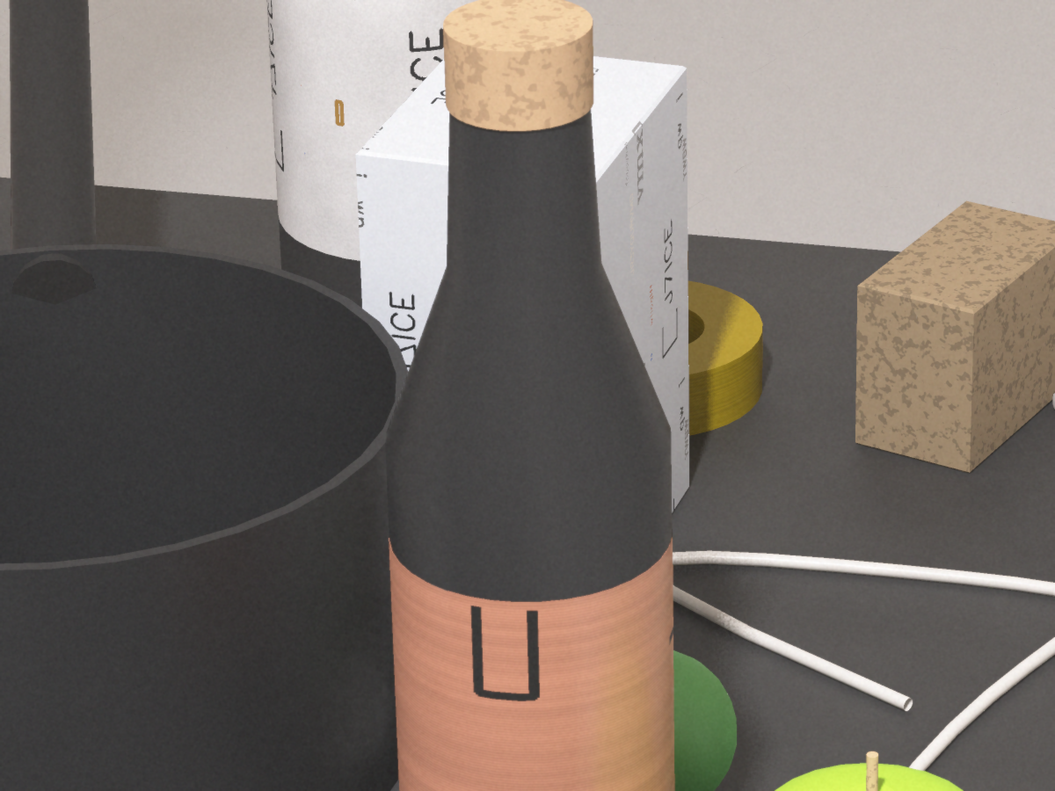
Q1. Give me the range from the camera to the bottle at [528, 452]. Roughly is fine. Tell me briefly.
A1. Approximately 0.88 m.

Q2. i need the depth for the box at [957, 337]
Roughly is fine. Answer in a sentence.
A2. I'd estimate 1.17 m.

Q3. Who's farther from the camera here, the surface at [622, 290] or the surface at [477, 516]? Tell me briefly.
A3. The surface at [622, 290], I'd say.

